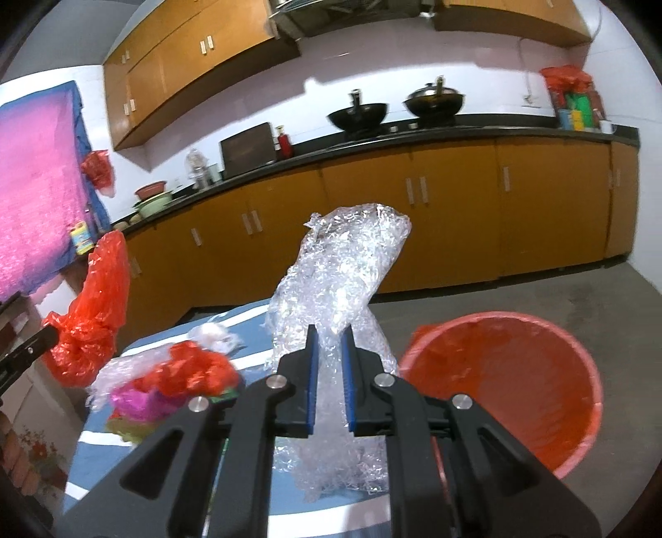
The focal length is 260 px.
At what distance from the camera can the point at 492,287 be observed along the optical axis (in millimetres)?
1105

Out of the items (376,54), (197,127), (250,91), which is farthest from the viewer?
(197,127)

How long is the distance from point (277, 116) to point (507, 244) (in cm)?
153.7

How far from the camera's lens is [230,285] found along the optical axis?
141.2 centimetres

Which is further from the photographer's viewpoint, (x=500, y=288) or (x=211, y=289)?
(x=211, y=289)

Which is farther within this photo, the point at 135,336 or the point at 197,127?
the point at 197,127

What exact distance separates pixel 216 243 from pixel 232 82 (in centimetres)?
114.8

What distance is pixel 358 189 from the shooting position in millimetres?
1016

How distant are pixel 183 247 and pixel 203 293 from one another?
331 millimetres

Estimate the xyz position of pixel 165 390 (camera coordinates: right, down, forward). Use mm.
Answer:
(-192, 140, 227)

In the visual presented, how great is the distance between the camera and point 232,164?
156.4cm

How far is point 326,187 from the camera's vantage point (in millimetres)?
1039

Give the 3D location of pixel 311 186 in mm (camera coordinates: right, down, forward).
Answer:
(-77, -362, 1048)

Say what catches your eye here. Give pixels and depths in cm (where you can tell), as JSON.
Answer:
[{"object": "clear bubble wrap sheet", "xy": [339, 290]}, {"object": "red trash bin", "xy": [505, 381], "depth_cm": 32.8}, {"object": "pink cloth", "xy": [33, 199]}]

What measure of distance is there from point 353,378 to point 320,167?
3.400ft

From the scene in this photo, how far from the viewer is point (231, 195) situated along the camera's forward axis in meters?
1.144

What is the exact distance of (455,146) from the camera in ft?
2.744

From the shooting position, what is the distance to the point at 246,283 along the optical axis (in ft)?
4.516
